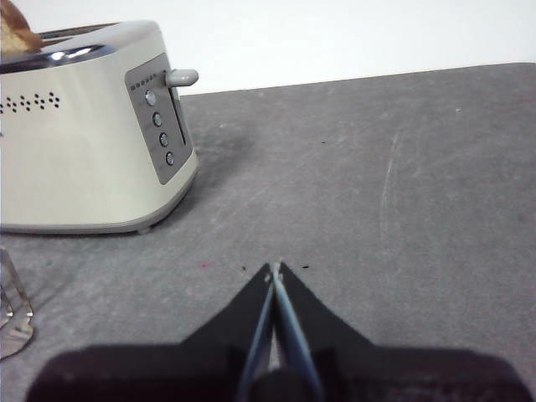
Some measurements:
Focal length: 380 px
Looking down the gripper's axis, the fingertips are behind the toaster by 21 cm.
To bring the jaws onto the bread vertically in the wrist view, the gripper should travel 8 cm up.
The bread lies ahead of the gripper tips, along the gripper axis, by 23 cm.
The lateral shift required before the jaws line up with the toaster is 15 cm to the left.
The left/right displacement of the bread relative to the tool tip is 21 cm to the left.
